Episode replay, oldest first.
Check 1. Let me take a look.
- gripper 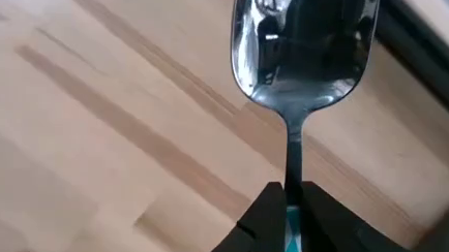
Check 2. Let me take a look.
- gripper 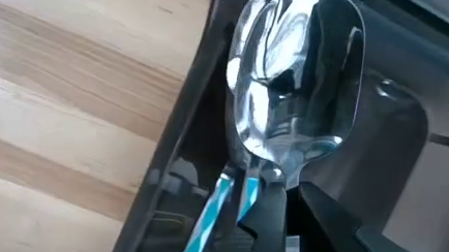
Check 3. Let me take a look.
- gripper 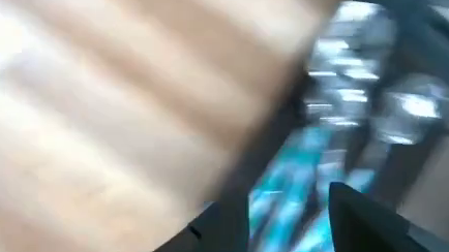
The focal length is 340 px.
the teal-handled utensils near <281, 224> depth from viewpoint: 22.7 centimeters
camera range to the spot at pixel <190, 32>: 22.3 centimeters
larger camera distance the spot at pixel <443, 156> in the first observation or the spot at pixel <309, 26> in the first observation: the spot at pixel <443, 156> in the first observation
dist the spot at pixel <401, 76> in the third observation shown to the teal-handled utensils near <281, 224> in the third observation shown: 13.4 centimeters
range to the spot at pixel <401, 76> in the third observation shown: 22.5 centimeters
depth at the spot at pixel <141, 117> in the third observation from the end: 20.7 centimeters
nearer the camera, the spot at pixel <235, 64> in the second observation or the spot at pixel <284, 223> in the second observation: the spot at pixel <284, 223> in the second observation
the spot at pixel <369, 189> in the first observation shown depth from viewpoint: 20.9 centimeters
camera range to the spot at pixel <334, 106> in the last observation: 22.3 centimeters
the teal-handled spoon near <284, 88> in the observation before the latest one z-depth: 12.2 centimeters
